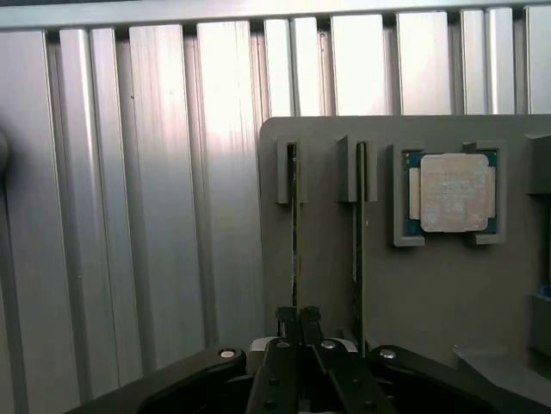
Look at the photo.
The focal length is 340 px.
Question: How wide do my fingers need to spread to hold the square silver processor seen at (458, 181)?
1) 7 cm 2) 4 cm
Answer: 2)

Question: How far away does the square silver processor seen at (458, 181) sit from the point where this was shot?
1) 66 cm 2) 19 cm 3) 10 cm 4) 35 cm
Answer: 2)

